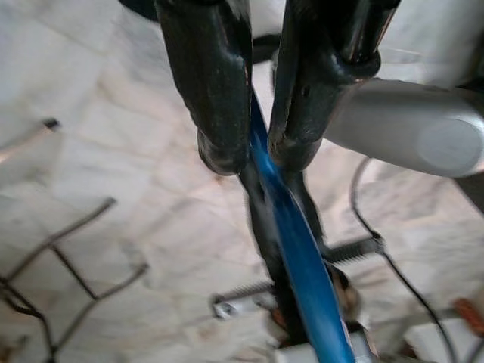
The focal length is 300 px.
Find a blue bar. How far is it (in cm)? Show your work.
Position in the image: (302, 265)
Opposite edges: (279, 237), (309, 227)
Span in the image = sqrt((309 - 279)^2 + (237 - 227)^2) = 32 px
Real span ≈ 1.1 cm
Depth = focal length * real span / span in the image = 300 * 1.1 / 32 = 10.3 cm
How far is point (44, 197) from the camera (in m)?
1.023
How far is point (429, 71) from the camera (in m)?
0.967
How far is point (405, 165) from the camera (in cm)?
31.8
